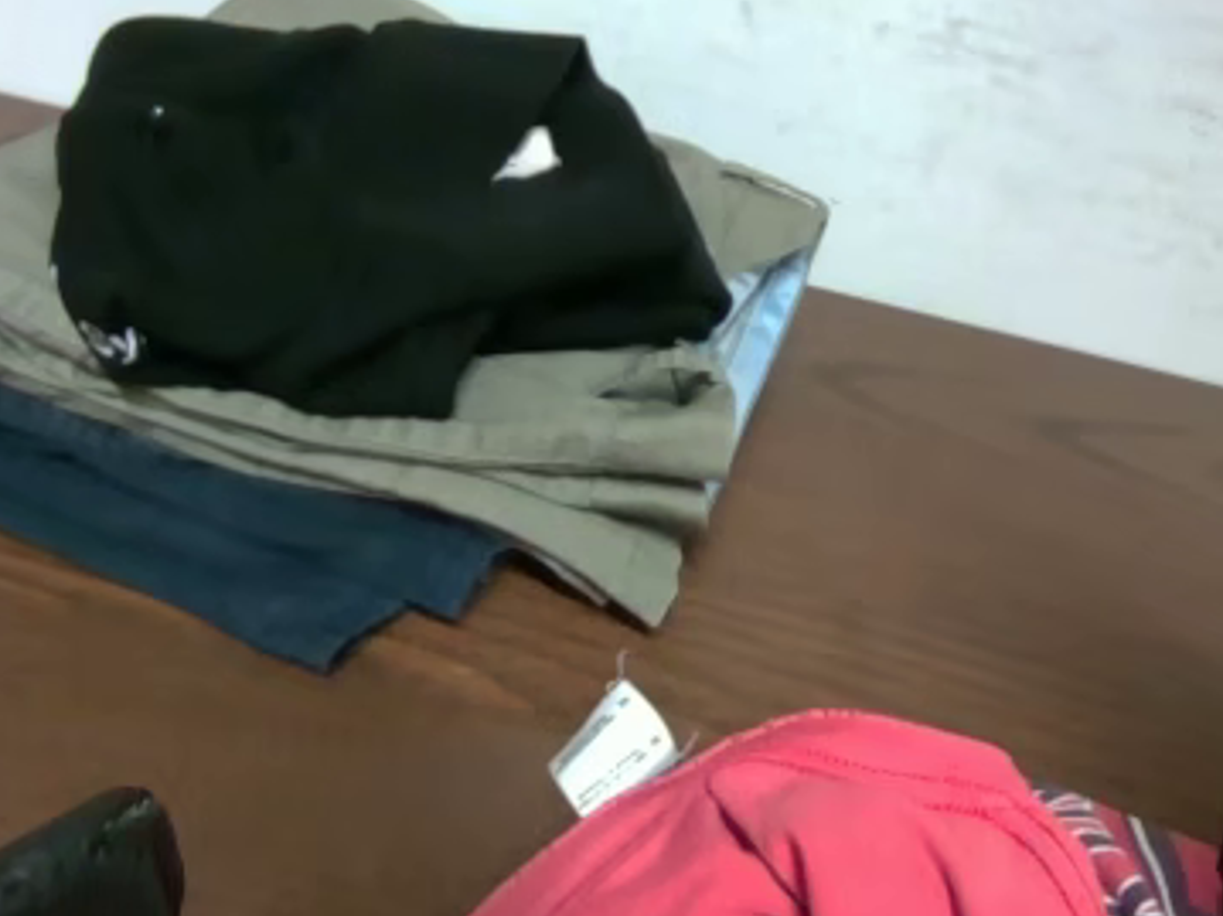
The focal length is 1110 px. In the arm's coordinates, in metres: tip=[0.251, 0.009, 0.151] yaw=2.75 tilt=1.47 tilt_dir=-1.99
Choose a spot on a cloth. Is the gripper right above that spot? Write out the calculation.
Cloth: at (294, 566)
Where the gripper would land: below the image
Error right in the image ≈ -0.088 m
Error up in the image ≈ 0.195 m
Image right, in the arm's axes = (cos(yaw), sin(yaw)) = (cos(2.75), sin(2.75)) = (-0.924, 0.382)
Image up, in the arm's axes = (-sin(yaw), cos(yaw)) = (-0.382, -0.924)
Move = error right × image right + error up × image up = -0.088 × (-0.924, 0.382) + 0.195 × (-0.382, -0.924) = (0.007, -0.214) m
New position = tip + move = (0.251, 0.009) + (0.007, -0.214) = (0.258, -0.205) m
Distance to move = √(0.007² + (-0.214)²) = 0.214 m
Lined up (within 0.02 m)? 0.214 ≥ 0.02, so no
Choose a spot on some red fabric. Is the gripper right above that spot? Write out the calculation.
Red fabric: at (822, 904)
Where the gripper would land: below the image
Error right in the image ≈ 0.055 m
Error up in the image ≈ 0.087 m
Image right, in the arm's axes = (cos(yaw), sin(yaw)) = (cos(2.75), sin(2.75)) = (-0.924, 0.382)
Image up, in the arm's axes = (-sin(yaw), cos(yaw)) = (-0.382, -0.924)
Move = error right × image right + error up × image up = 0.055 × (-0.924, 0.382) + 0.087 × (-0.382, -0.924) = (-0.084, -0.059) m
New position = tip + move = (0.251, 0.009) + (-0.084, -0.059) = (0.167, -0.050) m
Distance to move = √((-0.084)² + (-0.059)²) = 0.103 m
Lined up (within 0.02 m)? 0.103 ≥ 0.02, so no
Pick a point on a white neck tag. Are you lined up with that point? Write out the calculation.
White neck tag: at (618, 754)
Where the gripper would land: below the image
Error right in the image ≈ 0.014 m
Error up in the image ≈ 0.154 m
Image right, in the arm's axes = (cos(yaw), sin(yaw)) = (cos(2.75), sin(2.75)) = (-0.924, 0.382)
Image up, in the arm's axes = (-sin(yaw), cos(yaw)) = (-0.382, -0.924)
Move = error right × image right + error up × image up = 0.014 × (-0.924, 0.382) + 0.154 × (-0.382, -0.924) = (-0.072, -0.137) m
New position = tip + move = (0.251, 0.009) + (-0.072, -0.137) = (0.179, -0.128) m
Distance to move = √((-0.072)² + (-0.137)²) = 0.155 m
Lined up (within 0.02 m)? 0.155 ≥ 0.02, so no
